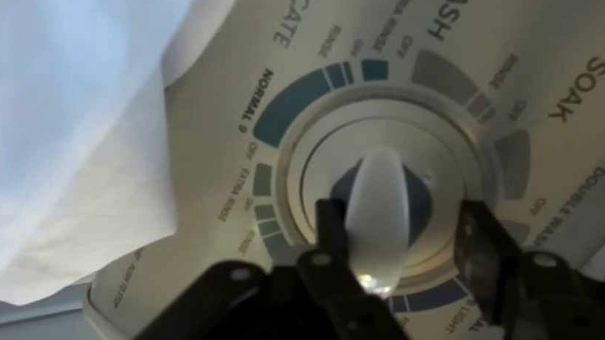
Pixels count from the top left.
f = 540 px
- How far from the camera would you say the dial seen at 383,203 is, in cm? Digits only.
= 15.5
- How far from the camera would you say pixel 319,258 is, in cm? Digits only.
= 12.5
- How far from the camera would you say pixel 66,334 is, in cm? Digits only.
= 31.3
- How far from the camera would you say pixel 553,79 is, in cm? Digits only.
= 14.9
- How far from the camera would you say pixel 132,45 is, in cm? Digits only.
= 8.0
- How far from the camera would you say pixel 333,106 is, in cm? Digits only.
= 16.5
